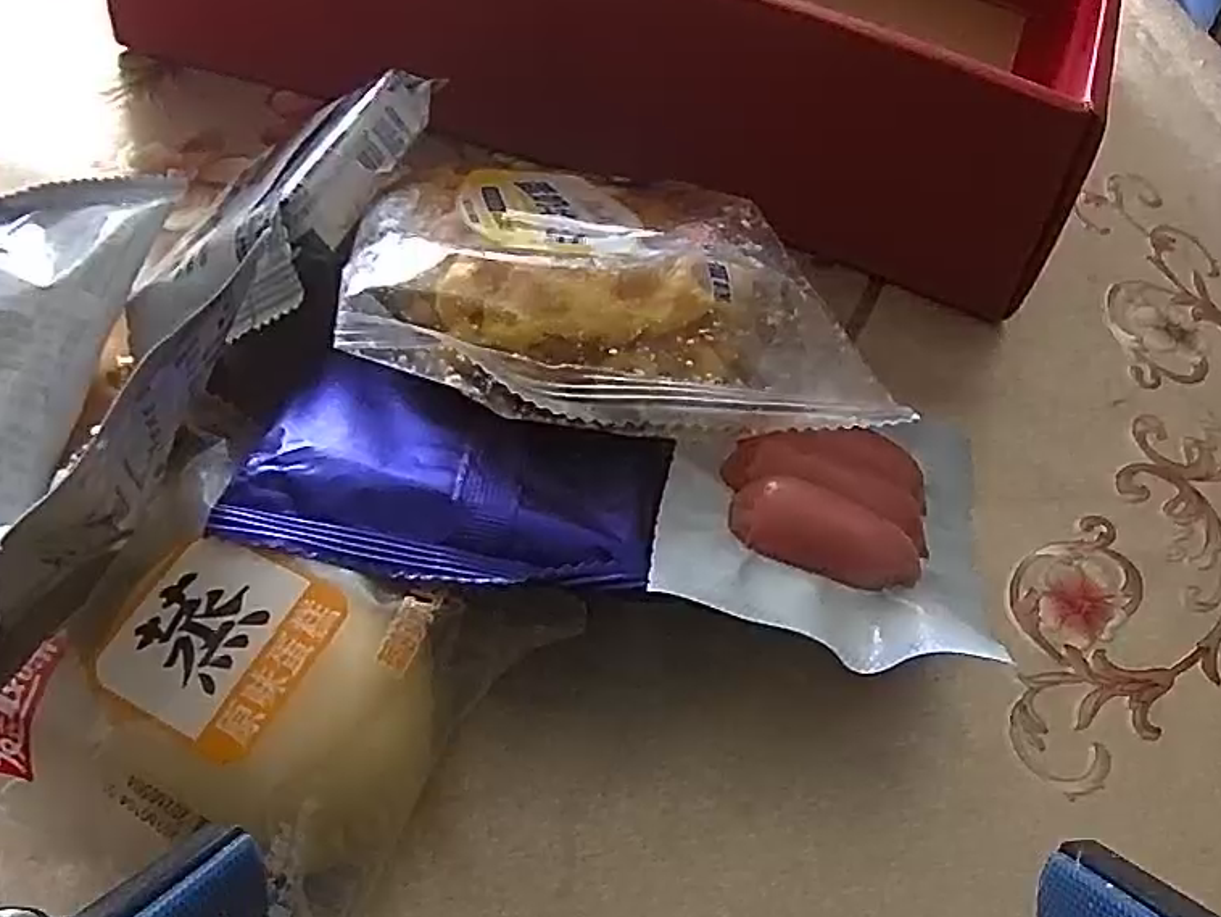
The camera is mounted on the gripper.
From the camera's view, which of left or right makes the statement 'the sausage pouch near (703, 564) lies to the ___ of the purple packet near (380, 469)' true? right
Suppose the camera were aimed squarely at the sausage pouch near (703, 564). Which way, left or right, should it pan to center the purple packet near (380, 469)? left
